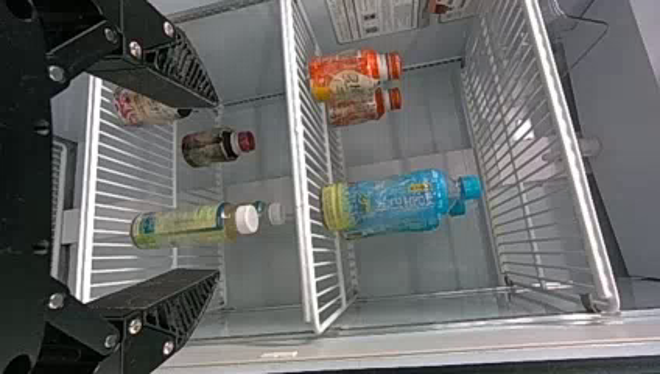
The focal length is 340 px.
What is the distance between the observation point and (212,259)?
713 mm

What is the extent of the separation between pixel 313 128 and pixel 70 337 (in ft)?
1.36

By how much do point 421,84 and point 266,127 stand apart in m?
0.36

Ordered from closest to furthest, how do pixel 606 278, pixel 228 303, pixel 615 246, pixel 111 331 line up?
pixel 111 331, pixel 606 278, pixel 615 246, pixel 228 303

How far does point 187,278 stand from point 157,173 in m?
0.46

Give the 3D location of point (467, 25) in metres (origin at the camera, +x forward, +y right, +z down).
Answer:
(0.601, 0.237, -0.286)

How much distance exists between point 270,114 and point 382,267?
1.378ft

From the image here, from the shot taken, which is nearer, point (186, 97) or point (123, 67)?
point (123, 67)

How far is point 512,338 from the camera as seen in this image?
28.7 cm

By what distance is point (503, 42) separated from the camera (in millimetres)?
471

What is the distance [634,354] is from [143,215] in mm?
569

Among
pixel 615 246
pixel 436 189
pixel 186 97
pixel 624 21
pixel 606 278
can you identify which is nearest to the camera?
pixel 186 97

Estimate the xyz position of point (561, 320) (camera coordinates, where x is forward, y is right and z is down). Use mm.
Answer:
(309, 208, 124)

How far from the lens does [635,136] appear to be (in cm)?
51.5

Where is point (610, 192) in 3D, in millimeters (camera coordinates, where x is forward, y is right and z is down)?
(587, 483, 12)

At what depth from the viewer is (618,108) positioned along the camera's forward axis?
54.0cm

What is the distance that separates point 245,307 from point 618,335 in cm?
62.0

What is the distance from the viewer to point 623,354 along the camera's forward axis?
0.24 meters

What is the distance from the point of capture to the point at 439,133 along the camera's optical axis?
719mm

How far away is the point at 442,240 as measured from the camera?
67.9cm

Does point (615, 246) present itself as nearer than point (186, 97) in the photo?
No

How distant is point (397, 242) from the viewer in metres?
0.69

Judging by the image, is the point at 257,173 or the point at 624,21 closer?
the point at 624,21
